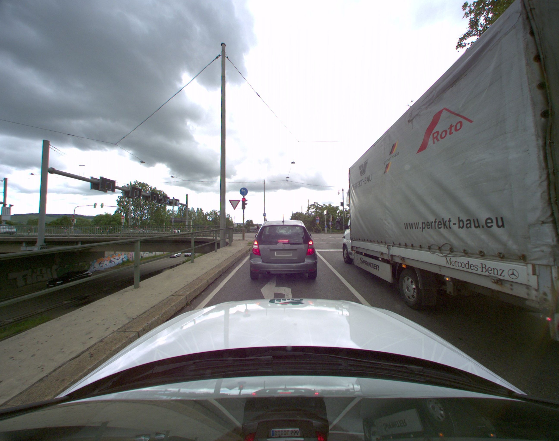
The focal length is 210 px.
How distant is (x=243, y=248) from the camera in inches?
417

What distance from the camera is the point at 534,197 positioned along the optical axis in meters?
1.65

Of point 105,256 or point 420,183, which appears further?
point 105,256

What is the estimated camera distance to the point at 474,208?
2149 mm

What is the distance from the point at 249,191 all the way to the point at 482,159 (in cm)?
1444

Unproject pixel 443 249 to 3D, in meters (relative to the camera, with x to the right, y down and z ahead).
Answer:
(2.00, 0.37, 2.61)

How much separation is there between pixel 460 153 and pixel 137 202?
8656 cm

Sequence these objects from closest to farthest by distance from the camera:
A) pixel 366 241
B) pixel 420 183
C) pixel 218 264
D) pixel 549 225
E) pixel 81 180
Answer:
pixel 549 225
pixel 420 183
pixel 366 241
pixel 218 264
pixel 81 180

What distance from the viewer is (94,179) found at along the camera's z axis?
70.9ft

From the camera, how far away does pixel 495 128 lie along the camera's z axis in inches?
75.3

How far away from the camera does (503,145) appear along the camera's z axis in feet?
6.10

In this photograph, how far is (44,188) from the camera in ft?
54.7

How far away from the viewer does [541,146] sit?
63.5 inches

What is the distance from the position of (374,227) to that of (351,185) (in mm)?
1892

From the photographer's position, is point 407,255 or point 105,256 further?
point 105,256

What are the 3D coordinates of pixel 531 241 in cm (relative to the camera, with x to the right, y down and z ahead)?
(197, 18, 166)

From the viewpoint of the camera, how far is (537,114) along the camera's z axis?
5.43ft

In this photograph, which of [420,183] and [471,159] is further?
[420,183]

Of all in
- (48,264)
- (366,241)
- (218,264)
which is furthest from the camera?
(48,264)

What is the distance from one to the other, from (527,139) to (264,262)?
15.1ft

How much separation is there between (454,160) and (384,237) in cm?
201

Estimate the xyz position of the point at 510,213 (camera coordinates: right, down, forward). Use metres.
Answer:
(1.98, -0.05, 1.82)

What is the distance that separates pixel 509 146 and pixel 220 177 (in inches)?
455
